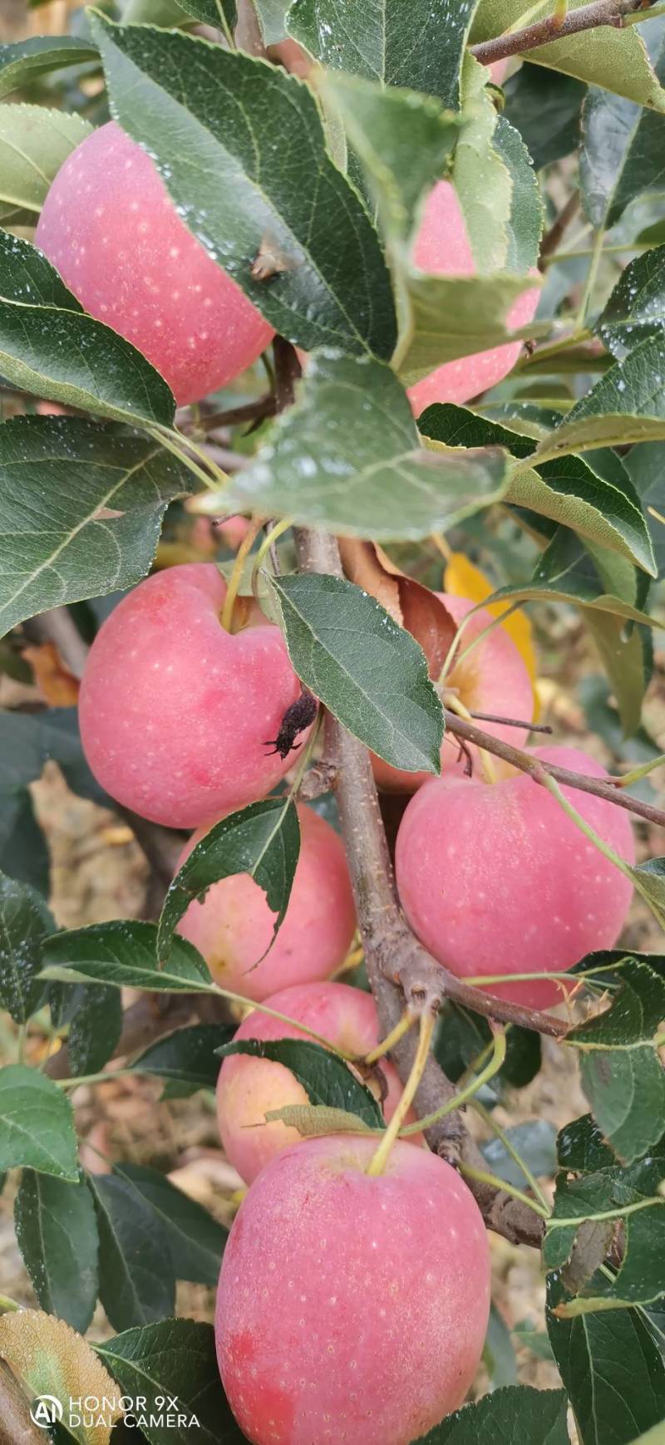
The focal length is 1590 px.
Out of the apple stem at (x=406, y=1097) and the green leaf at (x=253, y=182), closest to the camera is the green leaf.
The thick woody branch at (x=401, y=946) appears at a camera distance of 43.3 cm.
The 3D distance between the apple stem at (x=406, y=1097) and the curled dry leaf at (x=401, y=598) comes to 16.7 cm.
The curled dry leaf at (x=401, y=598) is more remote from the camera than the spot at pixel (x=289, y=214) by 18.2 cm.
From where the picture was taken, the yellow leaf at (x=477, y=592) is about 61.4 cm away.
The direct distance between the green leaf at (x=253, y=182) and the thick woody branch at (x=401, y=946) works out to 20.9 cm.
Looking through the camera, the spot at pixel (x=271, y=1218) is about 37.6 cm away.
